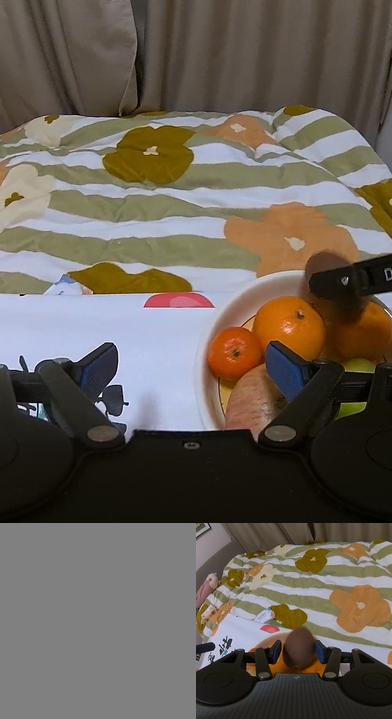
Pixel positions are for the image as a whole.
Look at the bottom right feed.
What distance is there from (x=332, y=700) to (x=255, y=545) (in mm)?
1623

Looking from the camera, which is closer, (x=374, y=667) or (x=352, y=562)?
(x=374, y=667)

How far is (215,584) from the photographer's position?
2.851ft

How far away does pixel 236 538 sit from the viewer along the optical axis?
1098 mm

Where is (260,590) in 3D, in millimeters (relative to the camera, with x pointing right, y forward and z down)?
(-227, 726, -206)

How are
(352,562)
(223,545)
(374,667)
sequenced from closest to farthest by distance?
1. (374,667)
2. (352,562)
3. (223,545)

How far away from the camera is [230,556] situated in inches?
43.68

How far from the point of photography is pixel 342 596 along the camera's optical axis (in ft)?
1.51

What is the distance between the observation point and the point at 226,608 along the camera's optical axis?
801mm

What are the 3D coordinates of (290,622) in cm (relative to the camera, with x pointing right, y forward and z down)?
(-1.4, 49.8, 0.6)

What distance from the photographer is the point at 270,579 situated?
2.374 ft

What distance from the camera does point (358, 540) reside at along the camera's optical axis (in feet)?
2.27

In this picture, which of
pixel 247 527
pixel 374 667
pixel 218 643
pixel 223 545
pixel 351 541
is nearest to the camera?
pixel 374 667

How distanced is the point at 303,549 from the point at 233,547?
105.2 cm

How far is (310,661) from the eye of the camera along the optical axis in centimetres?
12.9

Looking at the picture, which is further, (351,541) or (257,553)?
(257,553)

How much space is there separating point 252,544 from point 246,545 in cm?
13.6

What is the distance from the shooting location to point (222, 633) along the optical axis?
346 mm

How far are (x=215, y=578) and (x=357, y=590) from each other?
118.6 cm

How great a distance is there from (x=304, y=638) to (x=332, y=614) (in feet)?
1.13

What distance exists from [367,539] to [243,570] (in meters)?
1.24

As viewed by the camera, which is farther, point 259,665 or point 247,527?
point 247,527

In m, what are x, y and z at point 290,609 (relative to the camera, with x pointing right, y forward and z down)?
(-0.017, 0.554, -0.056)
